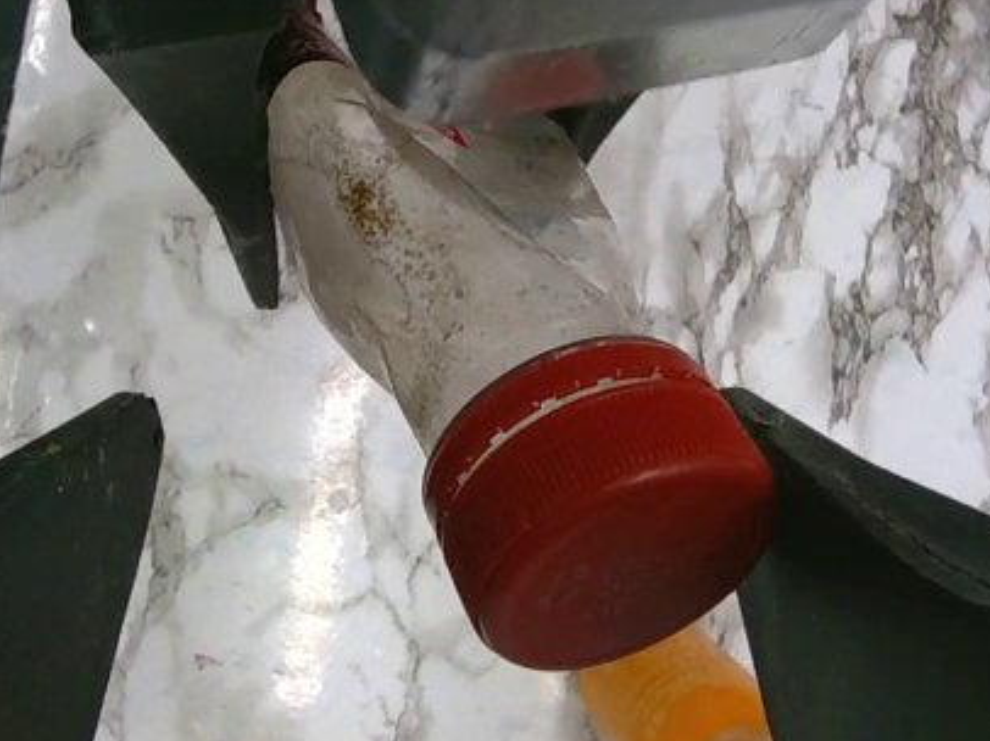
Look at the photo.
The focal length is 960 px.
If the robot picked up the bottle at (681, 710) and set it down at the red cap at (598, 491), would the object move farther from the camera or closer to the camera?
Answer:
closer
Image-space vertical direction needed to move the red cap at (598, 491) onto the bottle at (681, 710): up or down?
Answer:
down
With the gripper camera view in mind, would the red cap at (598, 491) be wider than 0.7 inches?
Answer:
Yes.
